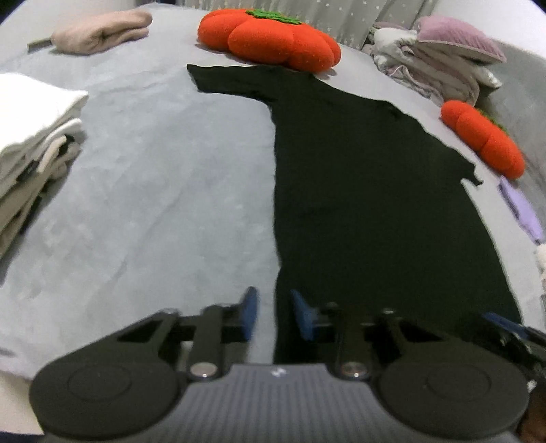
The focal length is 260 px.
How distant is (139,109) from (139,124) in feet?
0.13

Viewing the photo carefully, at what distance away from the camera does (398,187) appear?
306 millimetres

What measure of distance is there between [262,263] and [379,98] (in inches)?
24.15

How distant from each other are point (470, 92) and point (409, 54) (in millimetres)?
371

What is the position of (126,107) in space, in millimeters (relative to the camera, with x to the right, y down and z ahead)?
(-197, -164, 256)

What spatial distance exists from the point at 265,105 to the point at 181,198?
22.3 cm

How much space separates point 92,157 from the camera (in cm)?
19.7

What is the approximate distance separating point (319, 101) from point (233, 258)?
346 mm

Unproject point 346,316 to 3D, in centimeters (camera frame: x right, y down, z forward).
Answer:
(2.6, 3.2, 9.2)

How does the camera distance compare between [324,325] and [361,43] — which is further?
[361,43]

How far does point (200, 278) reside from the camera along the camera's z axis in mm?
165

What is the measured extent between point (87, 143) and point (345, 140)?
0.33 metres

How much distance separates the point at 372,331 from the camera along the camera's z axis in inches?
3.42

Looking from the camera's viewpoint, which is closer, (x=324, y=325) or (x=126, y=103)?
(x=324, y=325)

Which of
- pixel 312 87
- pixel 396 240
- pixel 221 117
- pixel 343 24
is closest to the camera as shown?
pixel 396 240

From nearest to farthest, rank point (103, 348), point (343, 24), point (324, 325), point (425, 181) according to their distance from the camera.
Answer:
point (103, 348) → point (324, 325) → point (425, 181) → point (343, 24)

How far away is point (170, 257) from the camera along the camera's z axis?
0.548 feet

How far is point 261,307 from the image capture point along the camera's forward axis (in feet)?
0.54

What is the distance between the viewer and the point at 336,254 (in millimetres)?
209

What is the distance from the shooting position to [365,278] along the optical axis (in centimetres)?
20.3

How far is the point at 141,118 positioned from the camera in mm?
250

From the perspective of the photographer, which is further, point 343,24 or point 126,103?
point 343,24

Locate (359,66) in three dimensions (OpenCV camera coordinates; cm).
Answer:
(33.0, -68.4, 83.3)
